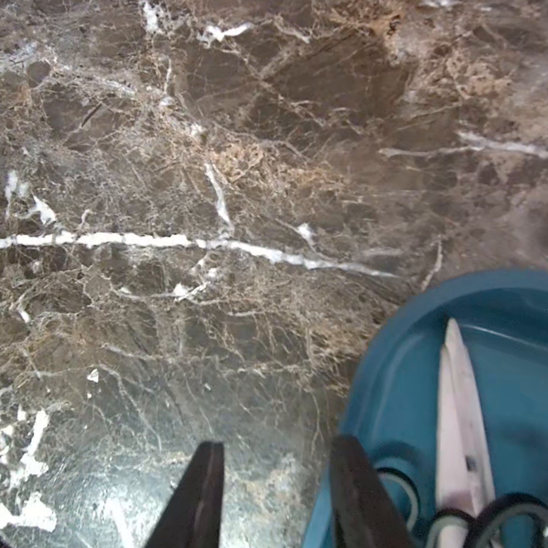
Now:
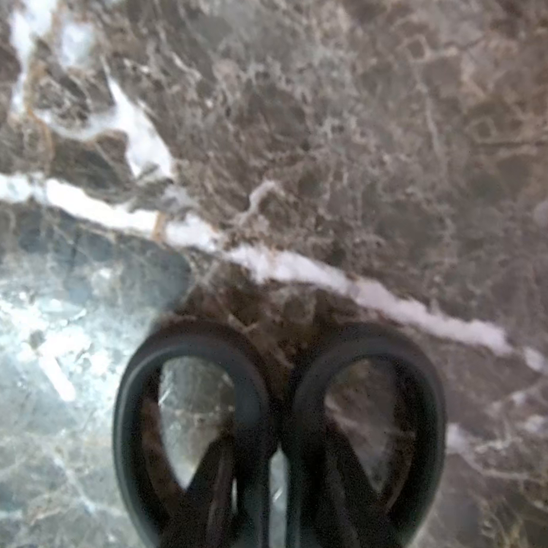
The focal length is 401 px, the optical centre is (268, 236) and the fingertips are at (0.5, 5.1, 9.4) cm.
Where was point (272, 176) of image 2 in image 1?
[87, 207]
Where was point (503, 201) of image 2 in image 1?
[167, 187]
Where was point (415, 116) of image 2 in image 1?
[129, 171]
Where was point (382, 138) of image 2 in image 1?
[120, 182]
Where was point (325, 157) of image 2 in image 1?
[103, 195]
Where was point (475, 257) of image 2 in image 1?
[164, 211]
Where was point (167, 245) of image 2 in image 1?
[56, 245]
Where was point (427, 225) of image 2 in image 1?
[143, 205]
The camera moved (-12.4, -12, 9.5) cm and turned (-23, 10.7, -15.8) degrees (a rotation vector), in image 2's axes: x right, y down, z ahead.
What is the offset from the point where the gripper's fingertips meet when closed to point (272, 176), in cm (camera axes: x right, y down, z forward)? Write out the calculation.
In image 1: (87, 207)
Lens distortion: small
With the camera's turn undone = (87, 207) rotated by (23, -10.7, 15.8) degrees = (-7, -62)
Disparity in x = -7 - 272 = -279 px
Pixels from centre = -7 - 268 = -275 px
Depth = (focal length * move right - pixels from centre * move ahead) / disparity = (401 * (-12.4) - (-275) * 9.5) / (-279) = (-4972.4 - (-2612.5)) / (-279) = -2359.9 / (-279) = 8.5 cm
Right of the camera = (x - centre x) * depth / focal length = (272 - 268) * 8.5 / 401 = 0.1 cm
Down from the camera = (y - centre y) * depth / focal length = (176 - 236) * 8.5 / 401 = -1.3 cm
From the fingertips = (right, down, depth) - fingertips = (0.1, -1.3, 8.5) - (0.5, 5.1, 9.4) = (-0.4, -6.4, -0.9) cm
Between the fingers? no
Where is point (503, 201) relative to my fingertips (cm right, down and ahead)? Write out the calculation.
In image 1: (167, 187)
Lens distortion: small
With the camera's turn undone = (167, 187) rotated by (23, -10.7, 15.8) degrees = (105, -51)
Disparity in x = 105 - 503 = -398 px
Pixels from centre = 105 - 268 = -163 px
Depth = (focal length * move right - pixels from centre * move ahead) / disparity = (401 * (-12.4) - (-163) * 9.5) / (-398) = (-4972.4 - (-1548.5)) / (-398) = -3423.9 / (-398) = 8.6 cm
Right of the camera = (x - centre x) * depth / focal length = (503 - 268) * 8.6 / 401 = 5.0 cm
Down from the camera = (y - centre y) * depth / focal length = (201 - 236) * 8.6 / 401 = -0.8 cm
From the fingertips = (right, down, depth) - fingertips = (5.0, -0.8, 8.6) - (0.5, 5.1, 9.4) = (4.5, -5.9, -0.8) cm
Between the fingers? no
